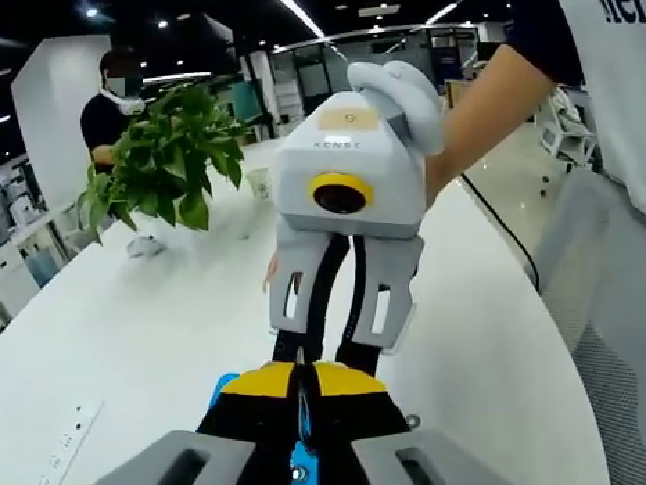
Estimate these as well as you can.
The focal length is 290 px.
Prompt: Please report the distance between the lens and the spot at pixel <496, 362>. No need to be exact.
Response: 0.25 m.

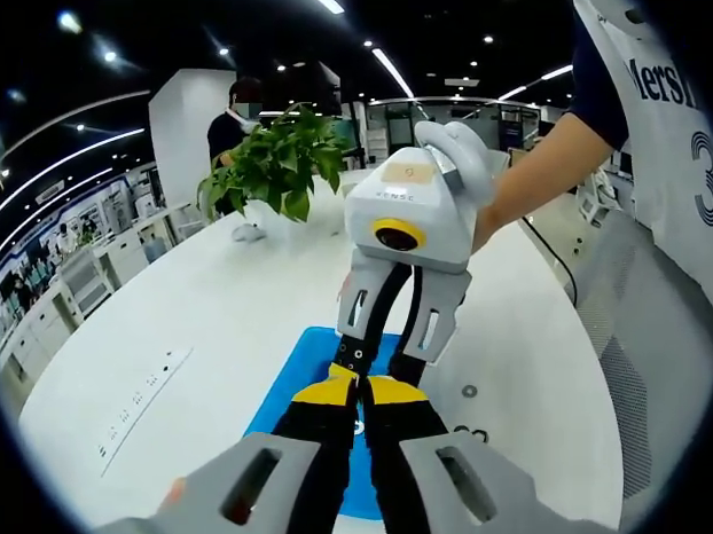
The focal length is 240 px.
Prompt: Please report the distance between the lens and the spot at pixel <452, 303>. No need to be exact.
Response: 0.15 m.

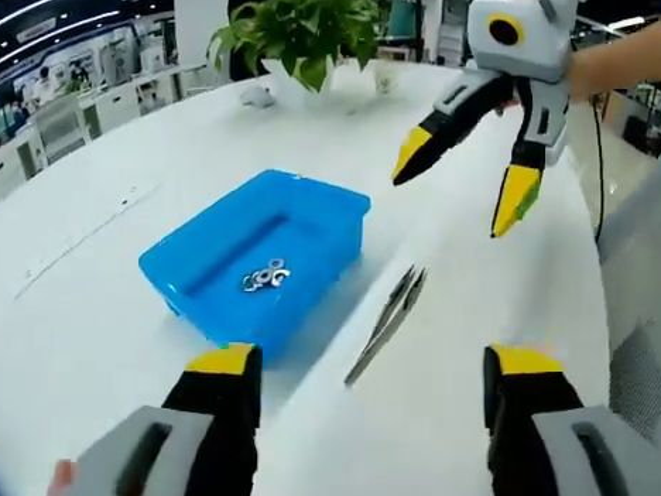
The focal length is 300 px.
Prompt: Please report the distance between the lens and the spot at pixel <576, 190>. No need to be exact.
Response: 0.35 m.

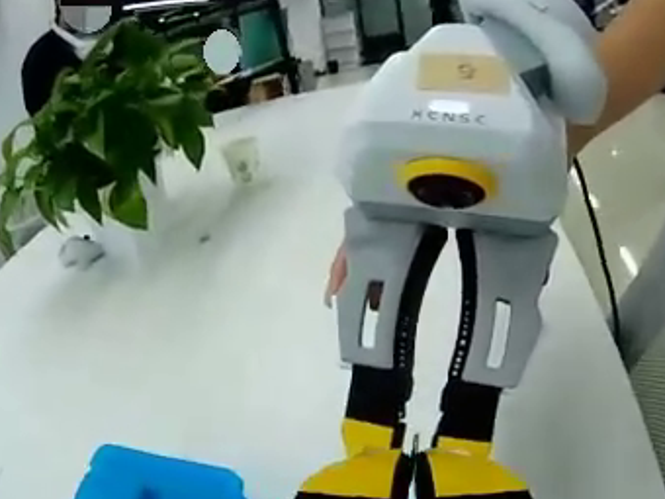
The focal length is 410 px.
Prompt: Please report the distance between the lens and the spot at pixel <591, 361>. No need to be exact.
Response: 0.26 m.

